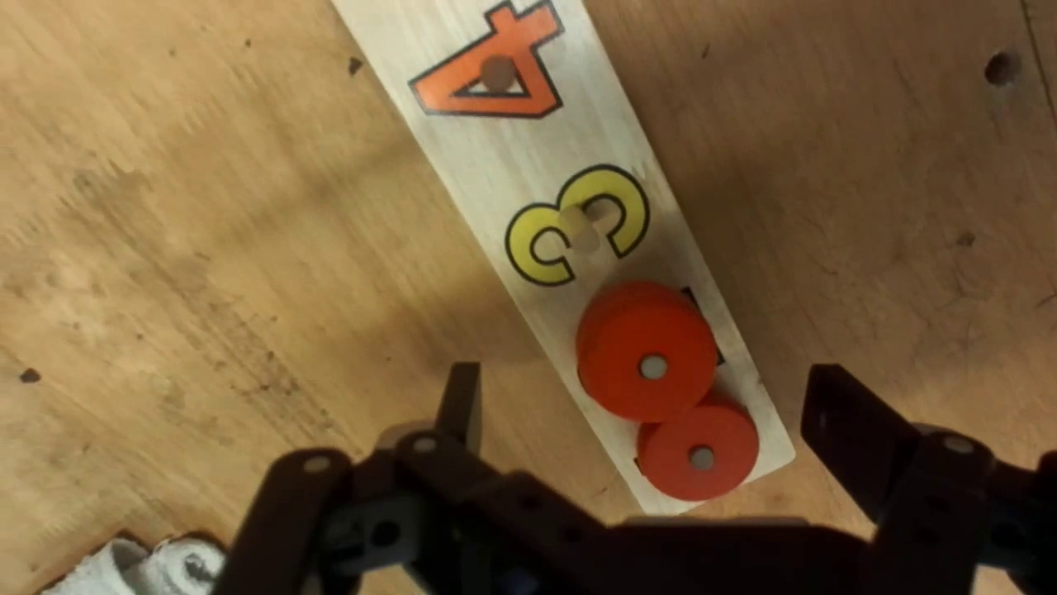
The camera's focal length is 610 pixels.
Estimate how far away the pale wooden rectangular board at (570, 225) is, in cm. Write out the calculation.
Real size ~ 5.6 cm
Edge pixels: (496, 271), (662, 170)
Apparent size = sqrt((662 - 496)**2 + (271 - 170)**2) = 194 px
Distance from the camera = focal length * real size / apparent size = 610 * 5.6 / 194 = 17.6 cm
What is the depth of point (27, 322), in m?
0.19
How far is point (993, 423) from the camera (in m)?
0.20
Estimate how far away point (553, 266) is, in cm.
18.1
